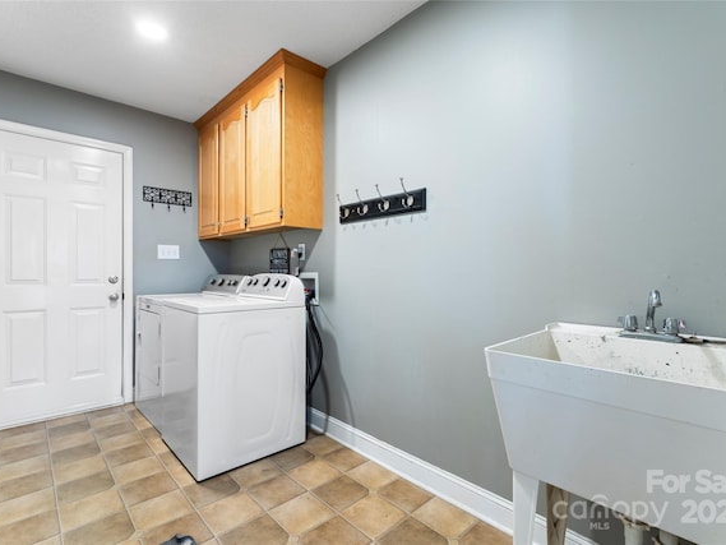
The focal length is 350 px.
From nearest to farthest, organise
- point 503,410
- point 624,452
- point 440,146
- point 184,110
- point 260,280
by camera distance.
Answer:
1. point 624,452
2. point 503,410
3. point 440,146
4. point 260,280
5. point 184,110

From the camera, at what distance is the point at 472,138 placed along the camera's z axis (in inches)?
61.9

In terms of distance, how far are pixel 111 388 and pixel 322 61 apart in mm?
2927

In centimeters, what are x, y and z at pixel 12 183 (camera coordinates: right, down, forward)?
(-242, -62, 247)

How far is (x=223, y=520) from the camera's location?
1522 millimetres

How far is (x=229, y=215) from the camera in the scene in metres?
2.79

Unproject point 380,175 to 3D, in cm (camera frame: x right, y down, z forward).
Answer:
(10, -55, 198)

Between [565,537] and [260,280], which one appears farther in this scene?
[260,280]

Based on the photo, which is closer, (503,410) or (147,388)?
(503,410)

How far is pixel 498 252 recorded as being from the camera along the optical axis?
149 centimetres

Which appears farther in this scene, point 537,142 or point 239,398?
point 239,398

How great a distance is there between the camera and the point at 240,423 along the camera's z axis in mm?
1942

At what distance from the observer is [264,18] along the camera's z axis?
1871 mm

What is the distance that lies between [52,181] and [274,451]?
250cm

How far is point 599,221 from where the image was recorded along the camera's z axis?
1.23 metres

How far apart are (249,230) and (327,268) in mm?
694

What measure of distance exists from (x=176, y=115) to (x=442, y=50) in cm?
246

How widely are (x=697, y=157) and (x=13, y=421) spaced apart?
3.94m

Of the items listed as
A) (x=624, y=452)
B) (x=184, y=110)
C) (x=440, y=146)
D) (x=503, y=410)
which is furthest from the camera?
(x=184, y=110)

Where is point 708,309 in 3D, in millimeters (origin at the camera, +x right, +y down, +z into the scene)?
(1024, 109, 1018)

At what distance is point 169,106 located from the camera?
292 cm

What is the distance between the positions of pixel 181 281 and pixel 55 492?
1.78m

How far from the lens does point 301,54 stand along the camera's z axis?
218cm
